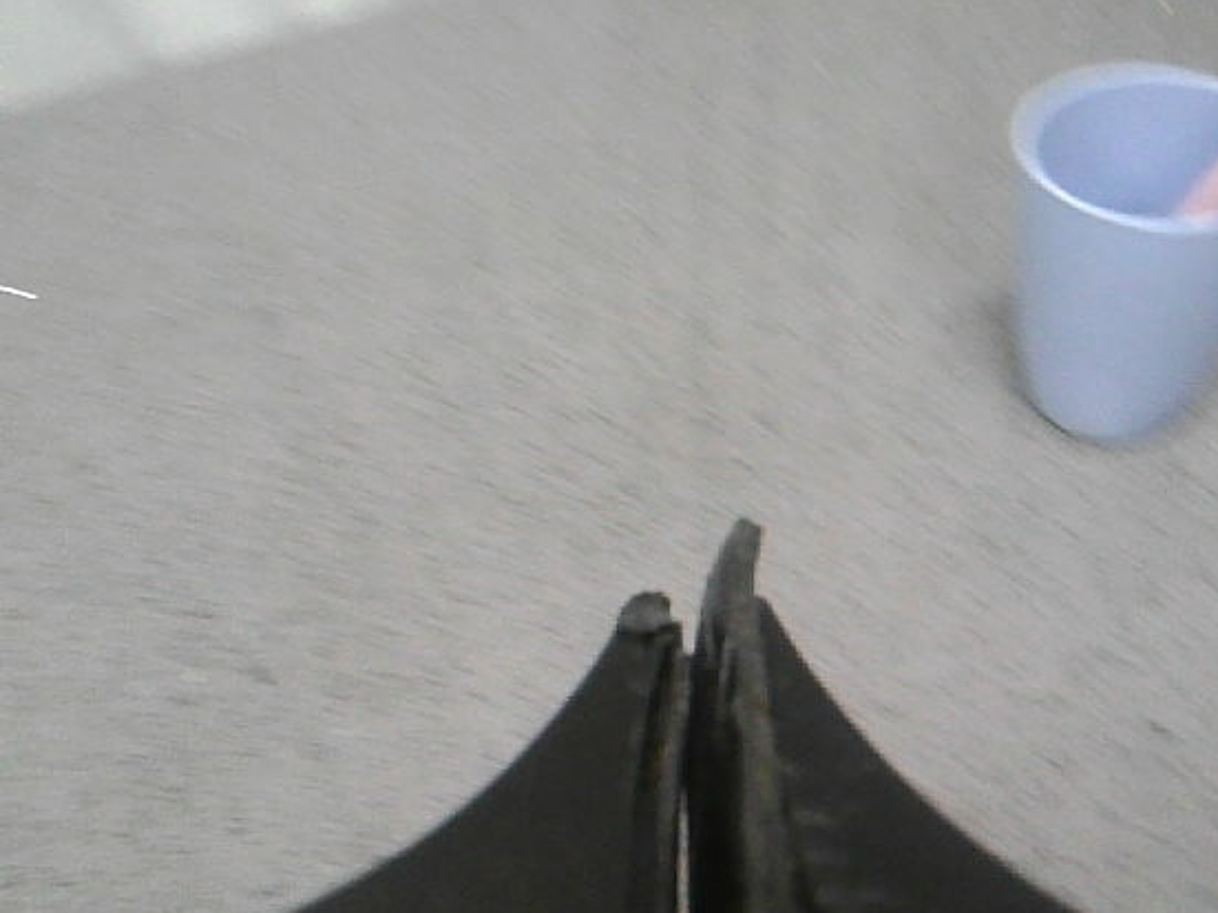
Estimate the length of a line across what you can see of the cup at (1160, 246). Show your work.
True span ≈ 11.6 cm
Endpoints: (1158, 64), (1162, 420)
Span in the image = √((1162 - 1158)² + (420 - 64)²) = 356 px
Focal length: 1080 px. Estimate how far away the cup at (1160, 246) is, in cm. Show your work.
Depth = focal length · true span / span in the image = 1080 · 11.6 / 356 = 35.2 cm
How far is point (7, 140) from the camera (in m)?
0.633
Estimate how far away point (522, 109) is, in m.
0.602
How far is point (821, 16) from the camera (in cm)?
64.0
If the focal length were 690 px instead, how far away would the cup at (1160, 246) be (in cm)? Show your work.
Depth = focal length · true span / span in the image = 690 · 11.6 / 356 = 22.5 cm
